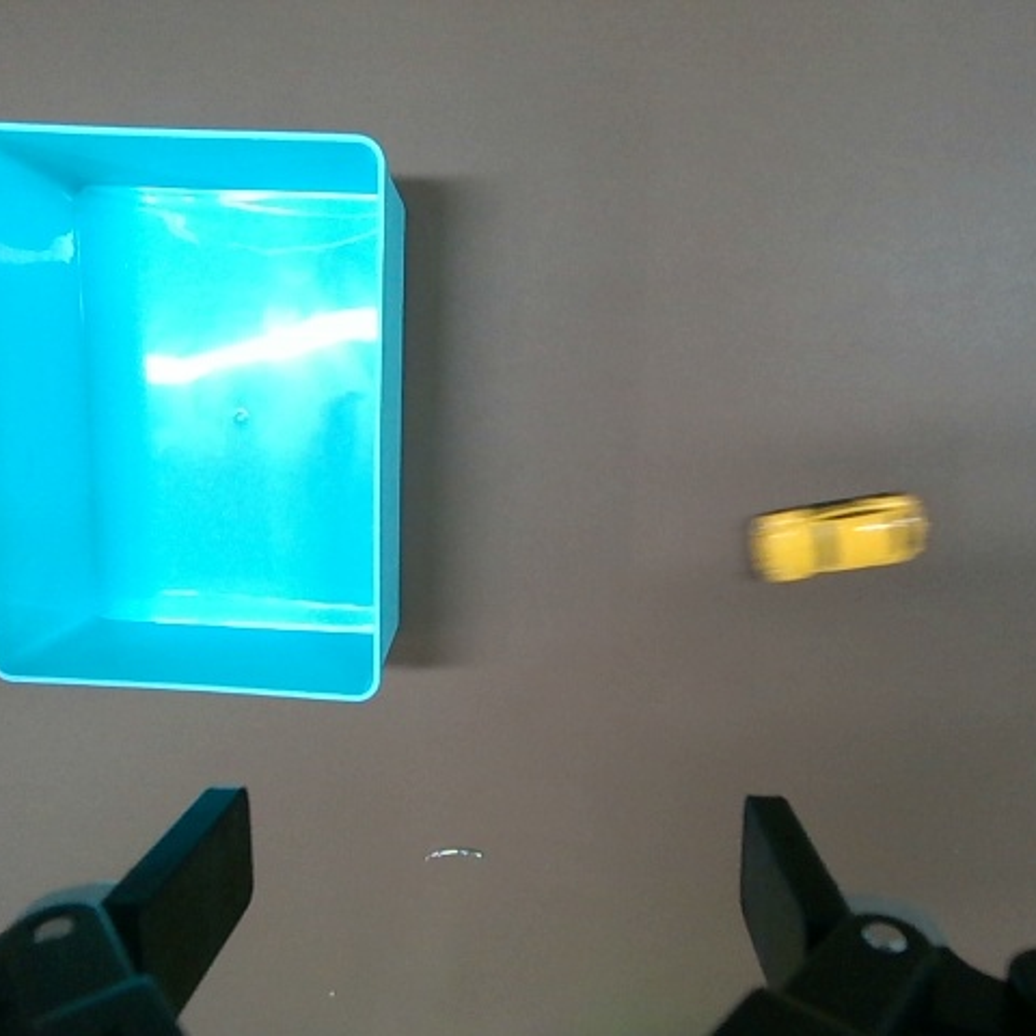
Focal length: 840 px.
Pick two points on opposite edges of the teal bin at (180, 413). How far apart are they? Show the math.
Real span ≈ 32.3 cm
Edges: (169, 689), (177, 130)
Span in pixels = sqrt((177 - 169)^2 + (689 - 130)^2) = 559 px
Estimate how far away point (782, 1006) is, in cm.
8.5
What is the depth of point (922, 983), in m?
0.097
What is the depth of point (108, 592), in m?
0.600
